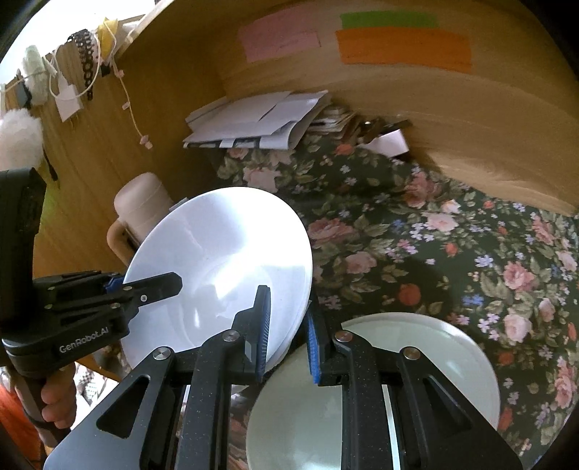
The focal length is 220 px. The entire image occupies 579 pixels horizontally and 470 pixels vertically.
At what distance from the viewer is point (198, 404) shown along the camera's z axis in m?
0.05

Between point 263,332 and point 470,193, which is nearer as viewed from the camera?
point 263,332

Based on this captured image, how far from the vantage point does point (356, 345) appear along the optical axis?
72 mm

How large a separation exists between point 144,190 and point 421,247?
1.184ft

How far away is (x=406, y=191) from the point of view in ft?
0.91

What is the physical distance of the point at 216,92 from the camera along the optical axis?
1.247 feet

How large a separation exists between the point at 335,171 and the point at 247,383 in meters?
0.27

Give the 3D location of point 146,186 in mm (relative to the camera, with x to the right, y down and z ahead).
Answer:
(-184, -71, 254)

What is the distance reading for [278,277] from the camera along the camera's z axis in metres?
0.15

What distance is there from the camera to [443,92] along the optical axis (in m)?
0.21

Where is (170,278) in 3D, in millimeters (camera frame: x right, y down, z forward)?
(-87, 30, 157)

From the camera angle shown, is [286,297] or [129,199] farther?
[129,199]

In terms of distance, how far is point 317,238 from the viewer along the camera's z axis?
0.951 feet

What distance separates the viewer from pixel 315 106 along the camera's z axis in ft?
0.86

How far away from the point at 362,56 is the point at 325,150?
17.8 cm

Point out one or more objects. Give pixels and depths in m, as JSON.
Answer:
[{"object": "pale green plate", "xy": [427, 346], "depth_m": 0.139}, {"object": "floral-clothed table", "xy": [416, 231], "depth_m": 0.251}]

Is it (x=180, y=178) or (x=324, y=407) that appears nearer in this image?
(x=324, y=407)

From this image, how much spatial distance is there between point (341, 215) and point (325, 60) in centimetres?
25.8
